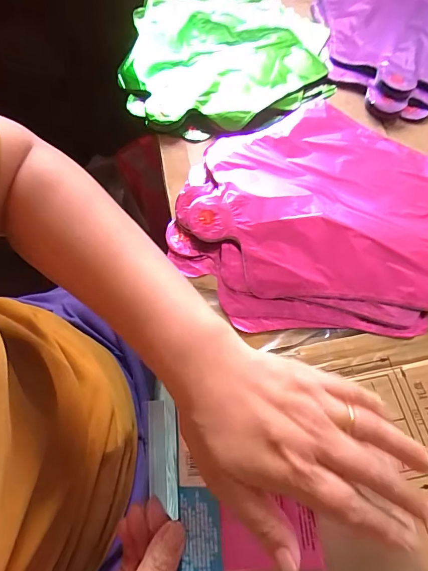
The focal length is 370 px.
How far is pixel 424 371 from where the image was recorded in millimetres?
309

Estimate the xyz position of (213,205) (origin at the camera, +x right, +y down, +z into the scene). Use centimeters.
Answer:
(-0.1, -7.3, 33.1)

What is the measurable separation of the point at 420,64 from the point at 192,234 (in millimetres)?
373

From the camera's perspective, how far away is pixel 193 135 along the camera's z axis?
39.2 centimetres

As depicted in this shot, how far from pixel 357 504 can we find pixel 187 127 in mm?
356

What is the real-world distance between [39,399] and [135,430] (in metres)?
0.143

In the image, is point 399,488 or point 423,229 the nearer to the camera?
point 399,488

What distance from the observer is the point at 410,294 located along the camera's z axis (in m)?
0.320

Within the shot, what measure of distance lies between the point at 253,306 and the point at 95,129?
28.01 inches

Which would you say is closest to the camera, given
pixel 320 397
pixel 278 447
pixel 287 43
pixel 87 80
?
pixel 278 447

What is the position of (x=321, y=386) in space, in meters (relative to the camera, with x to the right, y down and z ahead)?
(0.066, 0.061, 0.237)

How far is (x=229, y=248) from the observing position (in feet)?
1.078

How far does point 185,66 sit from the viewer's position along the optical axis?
0.416 meters

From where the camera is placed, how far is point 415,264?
32.7cm

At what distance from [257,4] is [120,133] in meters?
0.446

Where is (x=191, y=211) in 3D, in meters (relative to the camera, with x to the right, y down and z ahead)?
(-0.020, -0.067, 0.327)

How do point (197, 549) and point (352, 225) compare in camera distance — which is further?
point (352, 225)

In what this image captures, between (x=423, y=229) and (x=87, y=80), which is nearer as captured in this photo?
(x=423, y=229)

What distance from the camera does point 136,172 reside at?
2.754ft

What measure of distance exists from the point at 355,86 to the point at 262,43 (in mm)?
128

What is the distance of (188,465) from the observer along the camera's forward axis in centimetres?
26.7

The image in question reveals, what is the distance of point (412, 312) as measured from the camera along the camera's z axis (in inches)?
12.69

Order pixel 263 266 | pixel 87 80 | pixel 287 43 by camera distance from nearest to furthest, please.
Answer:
pixel 263 266 < pixel 287 43 < pixel 87 80
